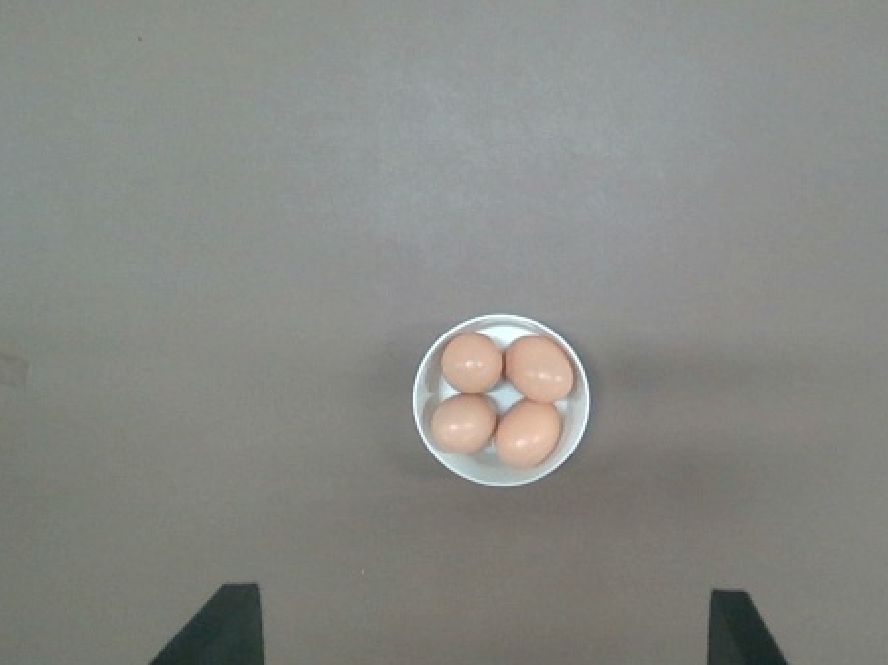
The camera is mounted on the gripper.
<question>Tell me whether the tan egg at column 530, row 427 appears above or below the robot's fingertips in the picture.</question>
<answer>In the picture, the tan egg at column 530, row 427 is above the robot's fingertips.</answer>
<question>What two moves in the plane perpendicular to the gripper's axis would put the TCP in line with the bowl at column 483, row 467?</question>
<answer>Go 27 millimeters left and 76 millimeters down.</answer>
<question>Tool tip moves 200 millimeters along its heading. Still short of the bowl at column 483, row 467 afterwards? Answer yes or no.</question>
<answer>Yes.</answer>
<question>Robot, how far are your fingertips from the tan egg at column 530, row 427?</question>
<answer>355 millimeters.</answer>
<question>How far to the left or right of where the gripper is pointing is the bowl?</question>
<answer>Looks like 27 millimeters left.</answer>
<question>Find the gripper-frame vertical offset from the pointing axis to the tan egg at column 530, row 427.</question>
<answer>You'd move 47 millimeters down.</answer>
